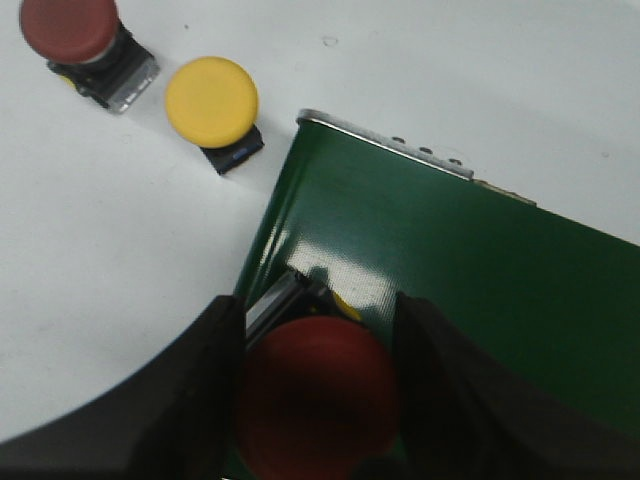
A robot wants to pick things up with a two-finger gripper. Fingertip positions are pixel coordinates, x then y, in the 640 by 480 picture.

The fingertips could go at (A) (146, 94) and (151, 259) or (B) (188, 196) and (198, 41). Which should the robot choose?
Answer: B

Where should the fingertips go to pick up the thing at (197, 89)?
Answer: [[156, 141], [280, 100]]

